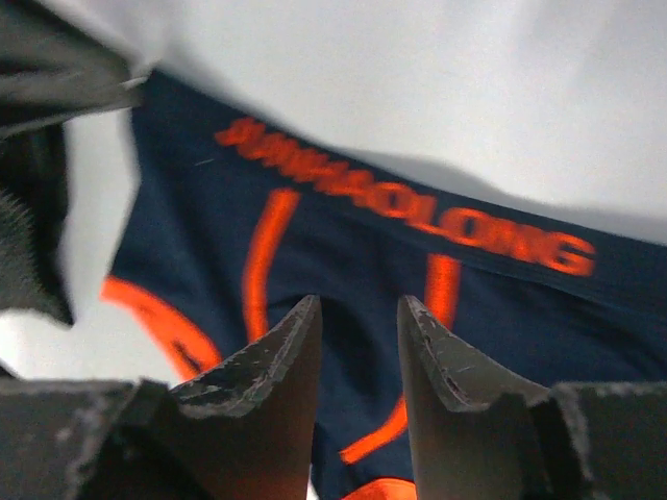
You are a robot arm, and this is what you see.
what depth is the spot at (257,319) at 27.8 centimeters
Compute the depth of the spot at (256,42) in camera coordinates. 24.2 centimeters
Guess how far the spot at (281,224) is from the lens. 25.2 centimeters
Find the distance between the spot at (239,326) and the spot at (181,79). 15.3 centimeters
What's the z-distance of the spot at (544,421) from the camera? 3.5 centimeters
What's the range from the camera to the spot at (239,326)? 28.7 centimeters
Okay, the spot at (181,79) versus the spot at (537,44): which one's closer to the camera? the spot at (537,44)
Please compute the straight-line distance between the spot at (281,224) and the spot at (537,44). 15.2 centimeters
